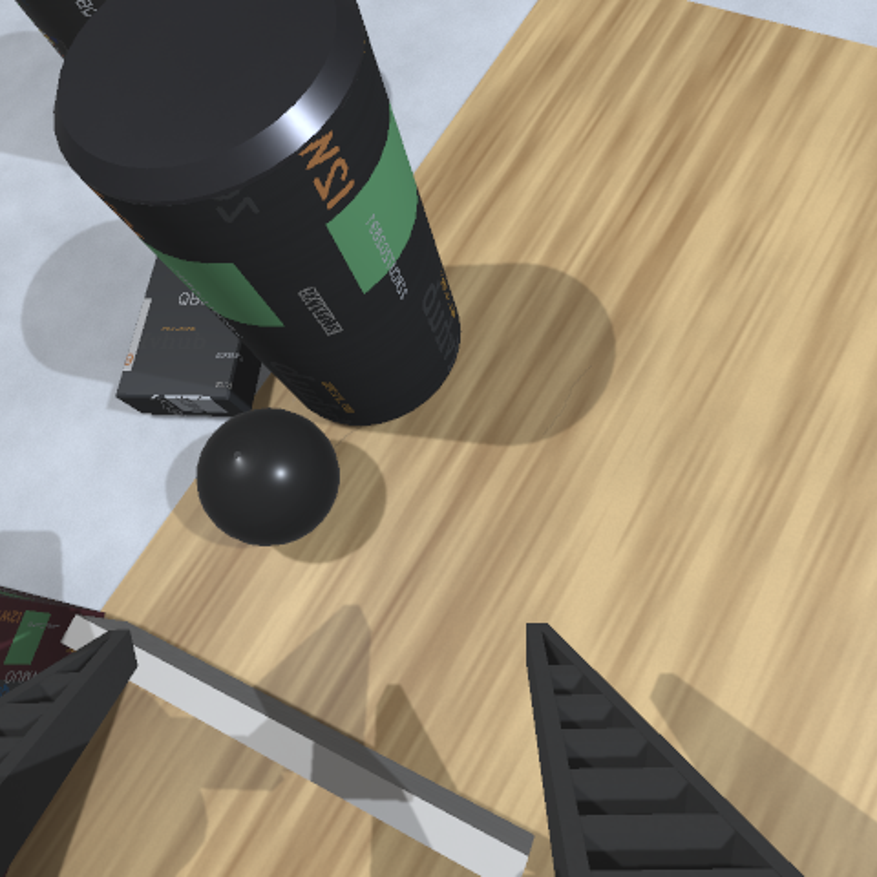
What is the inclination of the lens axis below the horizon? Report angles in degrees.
About 67°
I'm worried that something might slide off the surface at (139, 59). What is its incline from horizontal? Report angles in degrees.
About 0°
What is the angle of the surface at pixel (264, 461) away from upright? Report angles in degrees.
About 69°
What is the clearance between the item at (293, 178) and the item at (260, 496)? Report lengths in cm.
About 0.6 cm
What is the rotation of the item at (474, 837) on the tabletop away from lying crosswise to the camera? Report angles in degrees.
About 24°
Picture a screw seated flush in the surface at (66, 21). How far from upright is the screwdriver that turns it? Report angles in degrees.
About 90°
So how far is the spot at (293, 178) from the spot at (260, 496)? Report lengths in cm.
About 9.3 cm
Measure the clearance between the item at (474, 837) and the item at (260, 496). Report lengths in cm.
About 3.9 cm
